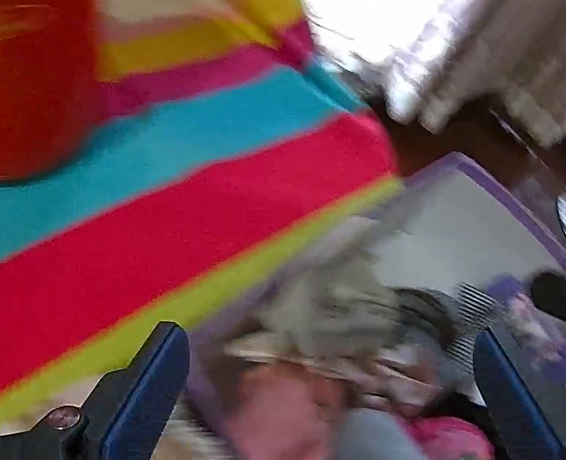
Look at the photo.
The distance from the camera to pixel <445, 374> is 33 cm.
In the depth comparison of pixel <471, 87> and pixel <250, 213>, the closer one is pixel <250, 213>.
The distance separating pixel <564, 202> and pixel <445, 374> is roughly 153 cm.
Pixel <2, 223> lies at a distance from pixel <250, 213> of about 15 cm.
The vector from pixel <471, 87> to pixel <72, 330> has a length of 125 cm.
